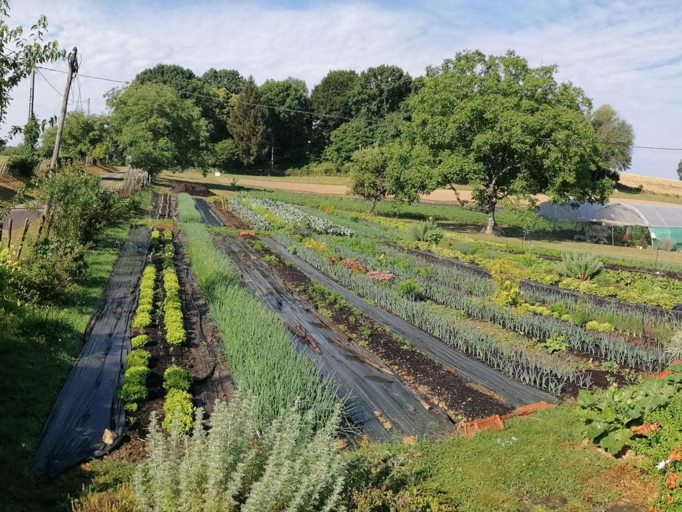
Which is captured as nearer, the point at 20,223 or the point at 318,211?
the point at 20,223

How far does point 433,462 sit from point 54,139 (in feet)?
160

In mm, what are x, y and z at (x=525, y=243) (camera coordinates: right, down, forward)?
(9099, -609, 25891)

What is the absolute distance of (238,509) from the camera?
3729 millimetres

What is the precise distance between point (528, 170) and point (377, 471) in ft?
86.2

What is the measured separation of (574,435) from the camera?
659 cm

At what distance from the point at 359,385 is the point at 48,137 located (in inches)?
1848

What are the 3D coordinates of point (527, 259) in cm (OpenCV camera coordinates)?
(672, 13, 1884)

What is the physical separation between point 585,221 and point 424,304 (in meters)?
25.6

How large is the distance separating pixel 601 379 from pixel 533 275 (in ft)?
26.1

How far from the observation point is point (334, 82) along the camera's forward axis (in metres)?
76.3

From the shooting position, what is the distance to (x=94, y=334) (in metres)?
8.95

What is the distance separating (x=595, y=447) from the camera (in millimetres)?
6414

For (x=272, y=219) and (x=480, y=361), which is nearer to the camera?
(x=480, y=361)

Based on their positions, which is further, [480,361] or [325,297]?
[325,297]

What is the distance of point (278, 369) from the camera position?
659cm

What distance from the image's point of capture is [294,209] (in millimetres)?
30719

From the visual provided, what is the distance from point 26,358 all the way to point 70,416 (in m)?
1.73

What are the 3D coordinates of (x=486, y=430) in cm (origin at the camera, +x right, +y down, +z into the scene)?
(183, 219, 659)

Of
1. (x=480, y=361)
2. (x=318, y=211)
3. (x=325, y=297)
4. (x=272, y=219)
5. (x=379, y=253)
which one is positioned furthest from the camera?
(x=318, y=211)

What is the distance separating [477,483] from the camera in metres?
5.39

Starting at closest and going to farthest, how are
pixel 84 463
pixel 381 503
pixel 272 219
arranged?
pixel 381 503 < pixel 84 463 < pixel 272 219

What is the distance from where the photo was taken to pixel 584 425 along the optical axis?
258 inches
